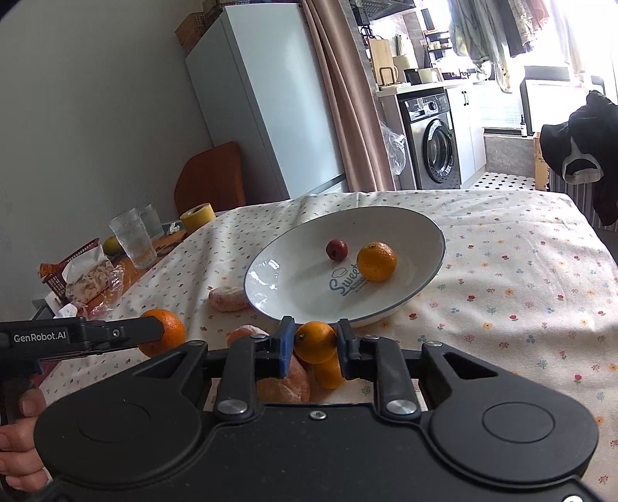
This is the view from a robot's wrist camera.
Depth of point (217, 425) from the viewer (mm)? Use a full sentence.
Point (217, 425) has a depth from the camera of 50 mm.

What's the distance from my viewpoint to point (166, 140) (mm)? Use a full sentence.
The distance from the camera to point (166, 140) is 1210 mm.

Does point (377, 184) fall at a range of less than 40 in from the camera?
no

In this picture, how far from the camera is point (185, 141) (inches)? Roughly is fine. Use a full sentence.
In camera coordinates, point (185, 141) has a depth of 50 in.

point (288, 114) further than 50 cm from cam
yes

